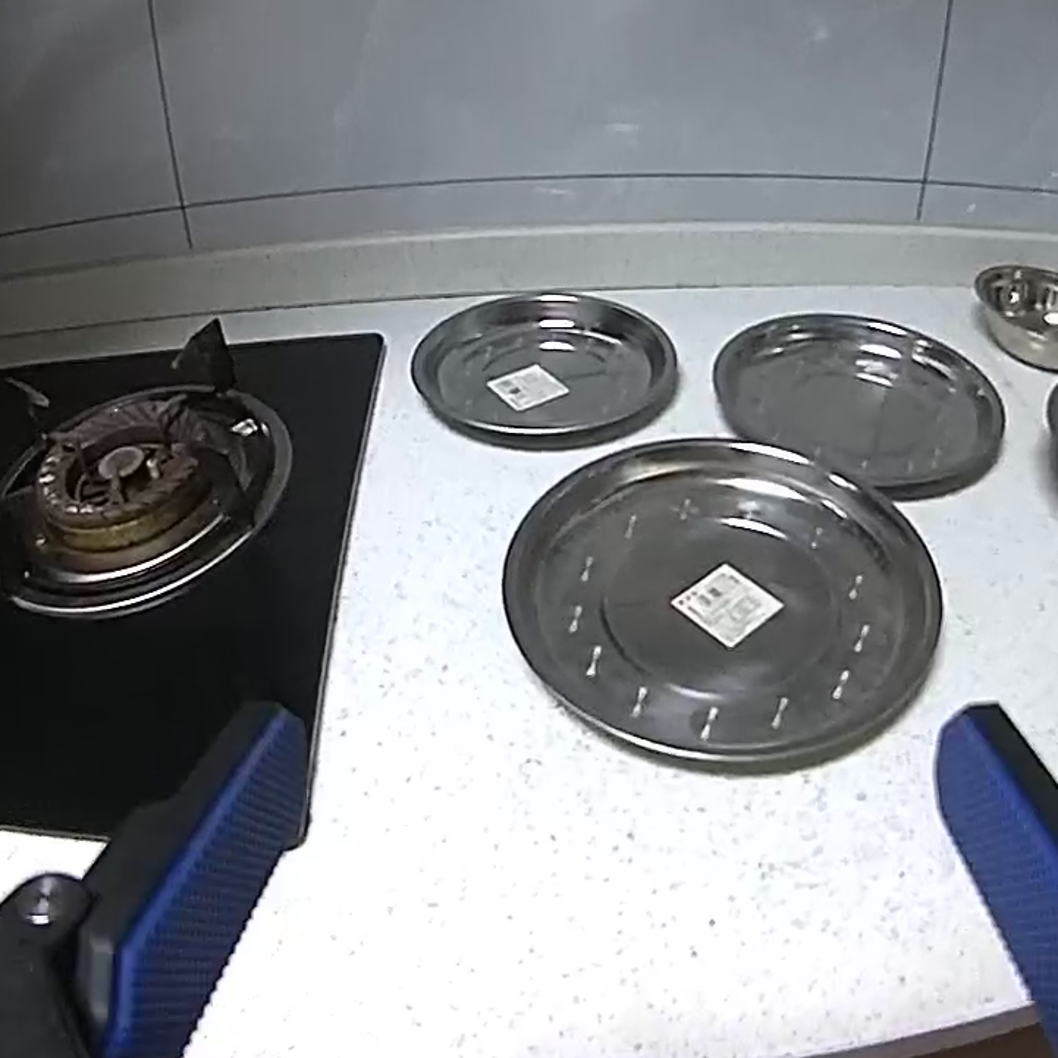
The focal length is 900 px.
If a hand at the photo's centre retreats from the labelled plate at pixel (721, 603), does it go left or right?
Left.
Would the centre of the photo get closer to the small bowl at pixel (1046, 319) if the small bowl at pixel (1046, 319) were nudged slightly rightward?
No.
